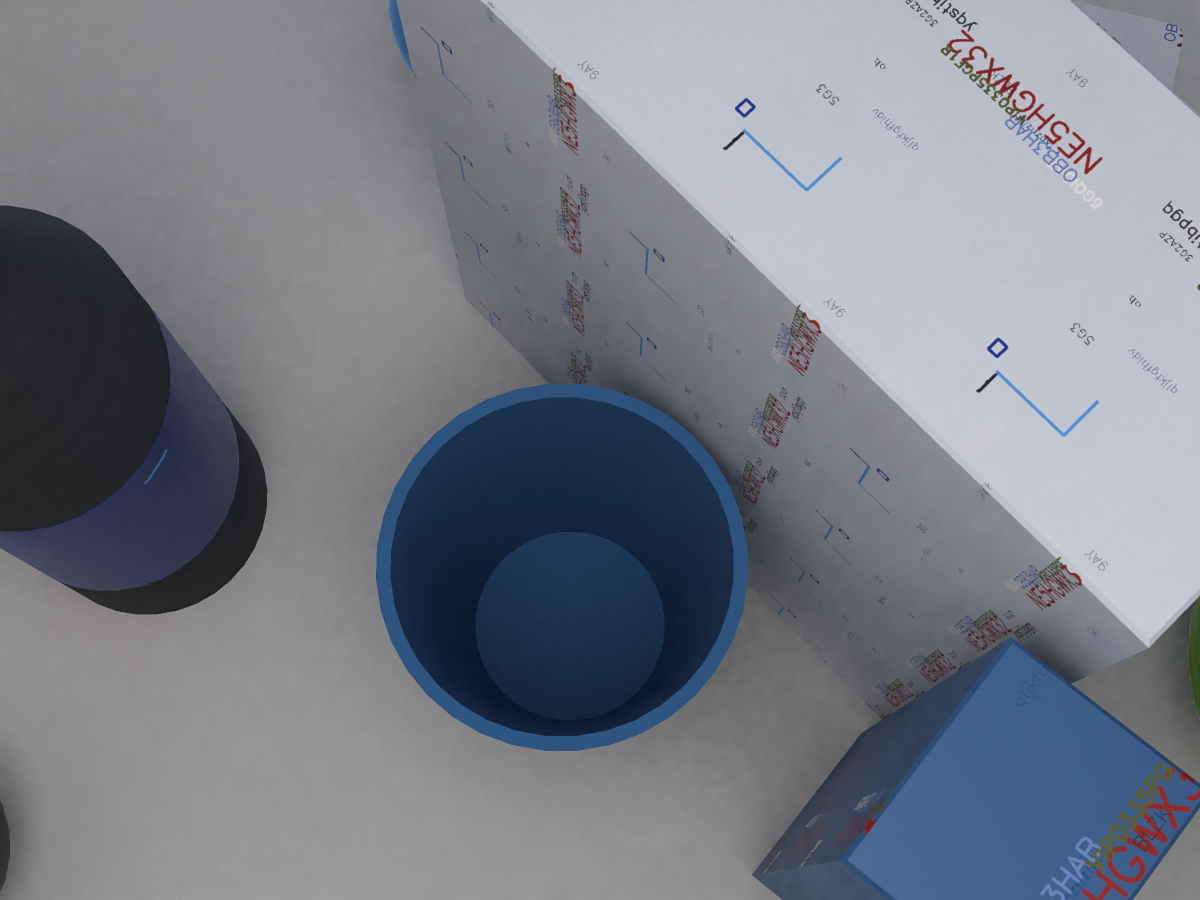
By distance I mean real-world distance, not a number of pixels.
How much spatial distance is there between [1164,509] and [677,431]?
14.1 centimetres

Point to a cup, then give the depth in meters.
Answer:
(562, 567), 0.491 meters

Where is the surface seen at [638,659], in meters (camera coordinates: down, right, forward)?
(0.053, 0.010, 0.486)

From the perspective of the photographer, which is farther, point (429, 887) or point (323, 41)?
point (323, 41)

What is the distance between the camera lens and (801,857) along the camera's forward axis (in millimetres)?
372

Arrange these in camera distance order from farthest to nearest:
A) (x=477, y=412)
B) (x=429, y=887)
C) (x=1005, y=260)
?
(x=429, y=887) > (x=477, y=412) > (x=1005, y=260)

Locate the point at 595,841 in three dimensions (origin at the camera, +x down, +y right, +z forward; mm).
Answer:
(98, -1, 480)

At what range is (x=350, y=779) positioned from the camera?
0.483 metres

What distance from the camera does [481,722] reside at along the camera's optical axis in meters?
0.391

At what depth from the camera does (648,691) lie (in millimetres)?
456

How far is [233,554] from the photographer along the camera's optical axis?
1.578ft

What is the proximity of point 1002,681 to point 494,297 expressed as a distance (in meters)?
0.209

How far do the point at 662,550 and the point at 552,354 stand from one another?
0.055 m

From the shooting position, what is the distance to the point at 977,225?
0.956ft

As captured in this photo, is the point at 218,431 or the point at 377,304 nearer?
the point at 218,431

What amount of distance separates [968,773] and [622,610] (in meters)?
0.195

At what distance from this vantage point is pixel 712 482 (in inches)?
15.83

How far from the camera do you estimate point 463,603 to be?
47.3cm
